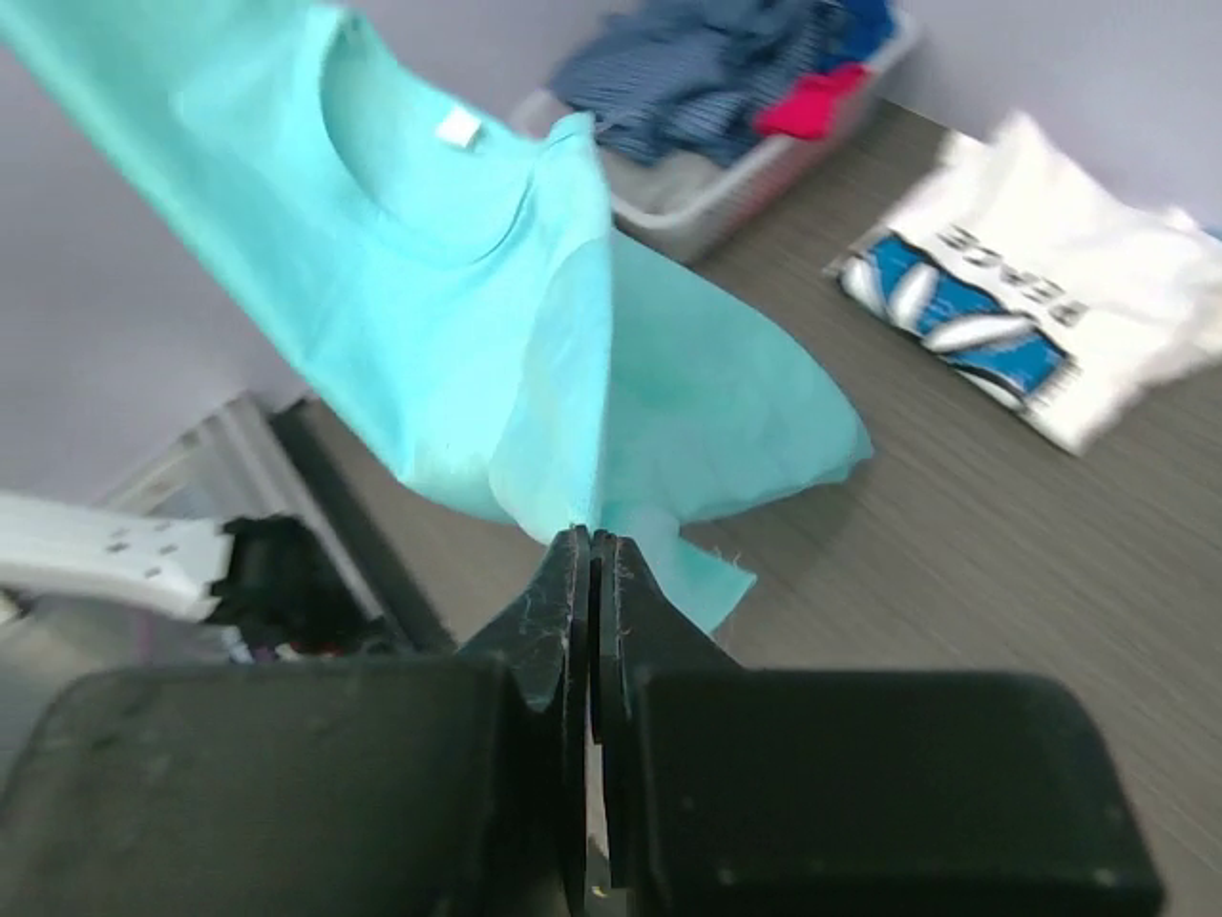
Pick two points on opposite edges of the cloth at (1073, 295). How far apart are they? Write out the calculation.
True span ~ 26.7 cm
Opposite edges: (919, 185), (1183, 374)
Apparent span = sqrt((1183 - 919)**2 + (374 - 185)**2) = 325 px
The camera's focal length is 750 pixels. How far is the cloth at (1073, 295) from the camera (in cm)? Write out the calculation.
Distance = focal length * true span / apparent span = 750 * 26.7 / 325 = 61.6 cm
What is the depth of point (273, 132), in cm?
31.6
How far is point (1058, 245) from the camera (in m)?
0.624
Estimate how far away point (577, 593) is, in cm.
10.4
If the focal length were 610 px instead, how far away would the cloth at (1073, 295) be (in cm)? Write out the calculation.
Distance = focal length * true span / apparent span = 610 * 26.7 / 325 = 50.1 cm
